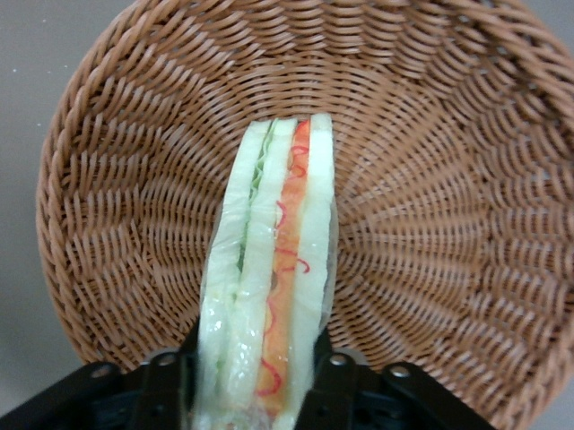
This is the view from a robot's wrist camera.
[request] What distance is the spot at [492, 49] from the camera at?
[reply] 15.5 centimetres.
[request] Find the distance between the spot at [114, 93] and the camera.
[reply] 18.1 centimetres.
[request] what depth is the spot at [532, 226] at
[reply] 18.4 centimetres.
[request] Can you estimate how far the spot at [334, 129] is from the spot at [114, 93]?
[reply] 12.1 centimetres.
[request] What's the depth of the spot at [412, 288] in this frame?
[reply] 21.6 centimetres.
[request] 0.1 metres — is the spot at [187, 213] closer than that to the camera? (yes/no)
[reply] No.
